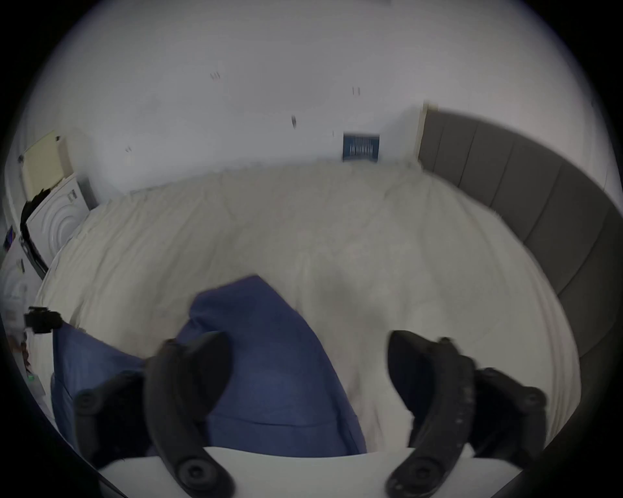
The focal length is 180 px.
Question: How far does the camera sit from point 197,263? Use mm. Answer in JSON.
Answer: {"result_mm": 284}

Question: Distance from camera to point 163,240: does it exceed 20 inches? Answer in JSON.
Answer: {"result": false}

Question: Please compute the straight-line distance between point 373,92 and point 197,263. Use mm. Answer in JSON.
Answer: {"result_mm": 912}

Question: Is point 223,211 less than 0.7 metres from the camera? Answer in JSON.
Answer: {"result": true}

